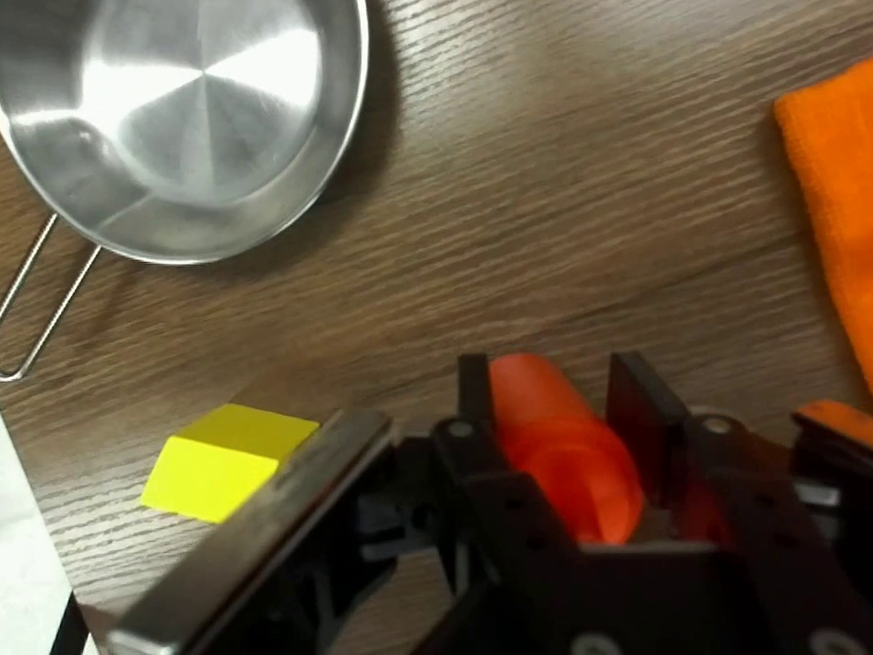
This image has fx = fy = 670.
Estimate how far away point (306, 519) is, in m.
0.100
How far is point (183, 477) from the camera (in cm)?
22.8
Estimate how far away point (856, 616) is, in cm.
7.1
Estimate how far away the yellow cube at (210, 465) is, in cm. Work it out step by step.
Actual size ≈ 5.1 cm
Endpoints: (161, 511), (270, 411)
Apparent size = √((270 - 161)² + (511 - 411)²) = 148 px
Depth = focal length · actual size / apparent size = 670 · 5.1 / 148 = 23.1 cm
